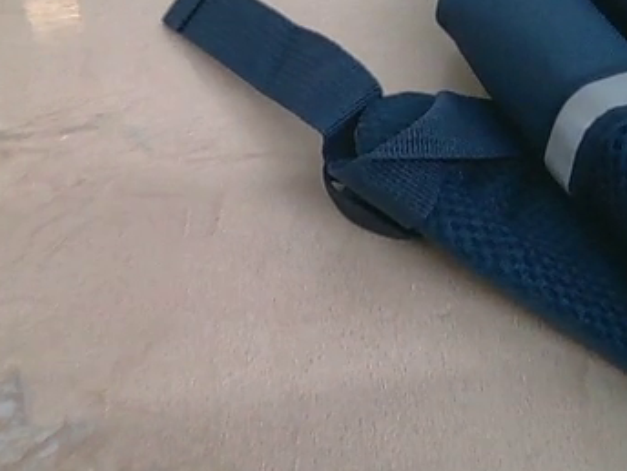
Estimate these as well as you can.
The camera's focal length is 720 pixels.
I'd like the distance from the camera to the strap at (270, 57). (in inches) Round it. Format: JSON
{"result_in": 9}

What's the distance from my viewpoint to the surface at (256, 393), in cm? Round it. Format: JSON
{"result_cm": 18}

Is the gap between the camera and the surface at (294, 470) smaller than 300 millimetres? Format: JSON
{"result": true}

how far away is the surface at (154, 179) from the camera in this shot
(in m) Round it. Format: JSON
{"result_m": 0.22}

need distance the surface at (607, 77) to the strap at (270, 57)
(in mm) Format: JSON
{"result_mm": 105}

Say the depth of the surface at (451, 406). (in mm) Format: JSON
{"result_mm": 181}

